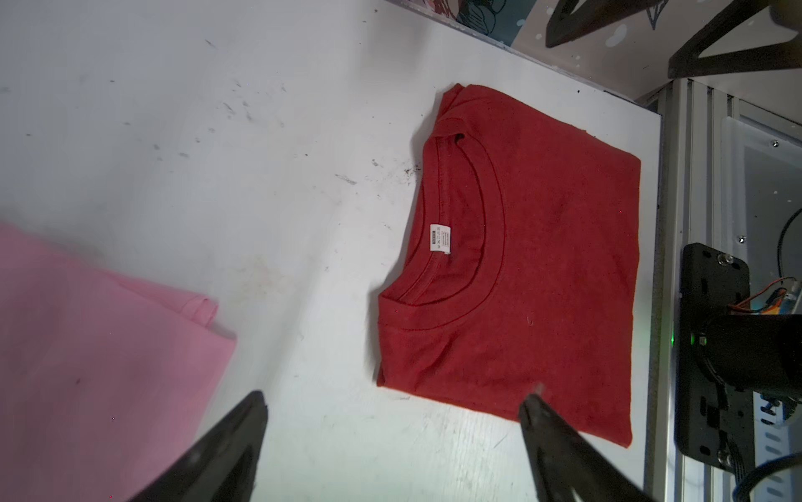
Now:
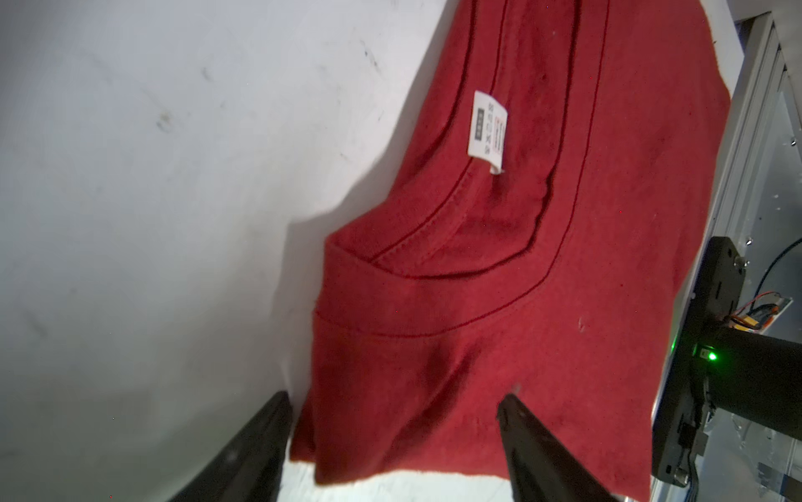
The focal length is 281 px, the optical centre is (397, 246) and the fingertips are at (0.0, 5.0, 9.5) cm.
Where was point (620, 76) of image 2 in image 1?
[514, 189]
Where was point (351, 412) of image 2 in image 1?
[397, 363]
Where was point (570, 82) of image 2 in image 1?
[483, 201]
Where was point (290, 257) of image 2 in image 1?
[369, 303]
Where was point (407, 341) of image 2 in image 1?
[417, 332]
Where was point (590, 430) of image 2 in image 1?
[558, 388]
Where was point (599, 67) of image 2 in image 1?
[499, 189]
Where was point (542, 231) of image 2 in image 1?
[480, 274]
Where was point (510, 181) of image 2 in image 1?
[455, 255]
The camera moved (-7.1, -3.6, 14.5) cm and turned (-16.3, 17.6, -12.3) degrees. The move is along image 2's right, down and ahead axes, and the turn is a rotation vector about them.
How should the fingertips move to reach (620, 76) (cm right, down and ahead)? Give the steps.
Same point in image 1: (514, 189)
Lens distortion: small
With the camera's turn undone = (514, 189) rotated by (16.3, -17.6, 12.3) degrees = (445, 126)
Disparity in x = 445 − 620 = -175 px
Pixels from centre = 445 − 397 = 48 px
Depth = (focal length × move right − pixels from centre × move ahead) / disparity = (281 × (-7.1) − 48 × 14.5) / (-175) = (-1995.1 − 696) / (-175) = -2691.1 / (-175) = 15.4 cm
Right of the camera ≈ 12.3 cm
Down from the camera ≈ -8.7 cm
Offset = (right, down, depth) − fingertips = (12.3, -8.7, 15.4) − (0.0, 5.0, 9.5) = (12.3, -13.7, 5.9) cm
Would the fingertips close on that exact spot? no
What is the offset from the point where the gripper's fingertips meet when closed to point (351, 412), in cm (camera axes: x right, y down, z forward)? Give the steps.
Same point in image 1: (397, 363)
Lens distortion: small
With the camera's turn undone = (397, 363) rotated by (16.3, -17.6, 12.3) degrees = (295, 269)
Disparity in y = 269 − 412 = -143 px
Pixels from centre = 269 − 246 = 23 px
Depth = (focal length × move down − pixels from centre × move ahead) / disparity = (281 × (-3.6) − 23 × 14.5) / (-143) = (-1011.6 − 333.5) / (-143) = -1345.1 / (-143) = 9.4 cm
Right of the camera ≈ -1.5 cm
Down from the camera ≈ 5.2 cm
Offset = (right, down, depth) − fingertips = (-1.5, 5.2, 9.4) − (0.0, 5.0, 9.5) = (-1.5, 0.2, -0.1) cm
Would the fingertips close on that exact spot? yes
